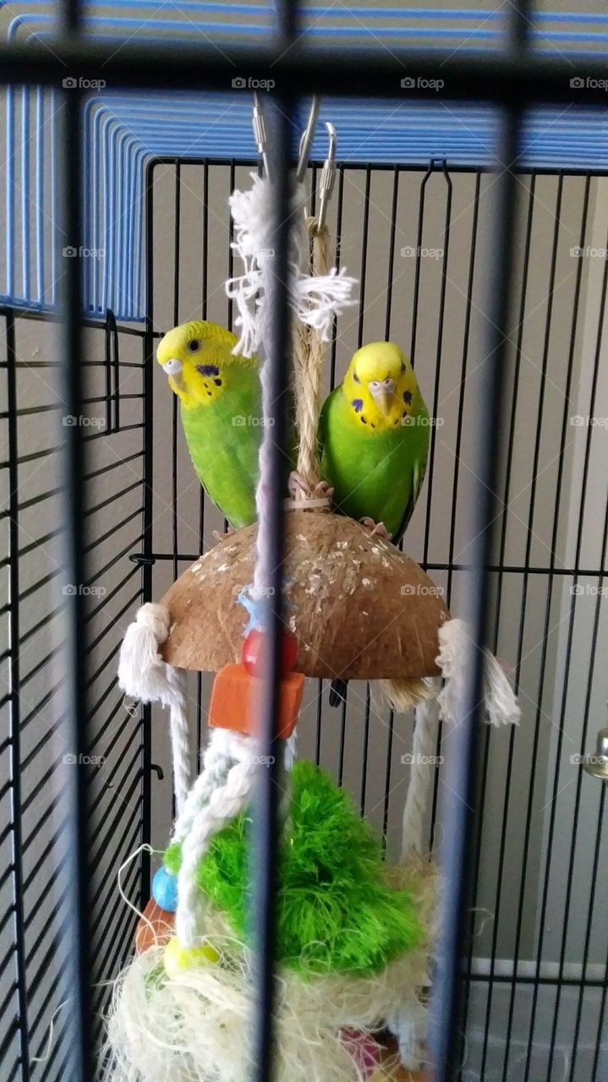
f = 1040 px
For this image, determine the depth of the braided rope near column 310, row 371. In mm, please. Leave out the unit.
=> 452
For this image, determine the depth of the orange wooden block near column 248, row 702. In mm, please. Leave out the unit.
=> 382
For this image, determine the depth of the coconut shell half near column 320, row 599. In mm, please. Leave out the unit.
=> 411
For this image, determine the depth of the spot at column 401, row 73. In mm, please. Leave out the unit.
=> 229
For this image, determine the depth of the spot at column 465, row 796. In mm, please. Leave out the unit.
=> 259
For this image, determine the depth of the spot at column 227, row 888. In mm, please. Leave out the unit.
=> 422
